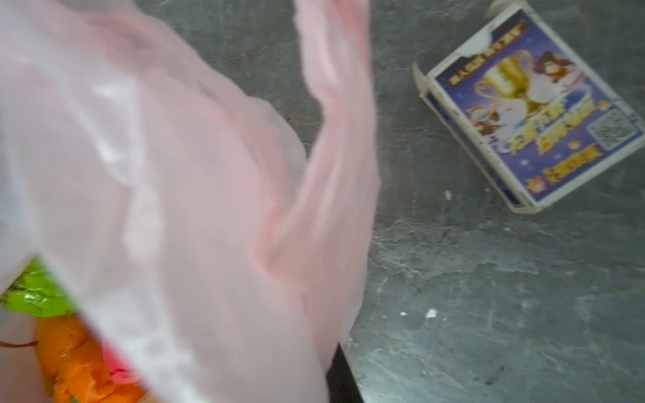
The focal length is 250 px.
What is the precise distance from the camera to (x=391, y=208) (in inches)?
6.49

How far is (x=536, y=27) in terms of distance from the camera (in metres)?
0.135

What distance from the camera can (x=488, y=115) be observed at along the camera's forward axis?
13.8 cm

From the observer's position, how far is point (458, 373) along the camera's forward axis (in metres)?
0.151

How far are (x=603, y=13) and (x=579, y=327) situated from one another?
162mm

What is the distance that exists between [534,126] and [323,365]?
0.149 meters

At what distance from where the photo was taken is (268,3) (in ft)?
0.638

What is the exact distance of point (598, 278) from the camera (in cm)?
13.9

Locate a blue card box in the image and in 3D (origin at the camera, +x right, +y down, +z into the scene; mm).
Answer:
(530, 108), at (108, -45, 134)

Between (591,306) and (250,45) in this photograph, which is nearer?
(591,306)

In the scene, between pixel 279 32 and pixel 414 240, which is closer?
pixel 414 240

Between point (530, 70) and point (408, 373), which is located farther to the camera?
point (408, 373)

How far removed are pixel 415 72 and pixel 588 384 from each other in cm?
18.9

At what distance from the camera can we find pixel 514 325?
147mm

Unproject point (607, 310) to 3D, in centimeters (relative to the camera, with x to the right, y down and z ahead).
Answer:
(15.1, 5.4, 13.8)

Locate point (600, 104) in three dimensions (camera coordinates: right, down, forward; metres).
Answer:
(0.136, -0.044, 0.127)

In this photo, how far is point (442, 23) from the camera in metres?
0.163

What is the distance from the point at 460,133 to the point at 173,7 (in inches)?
10.09
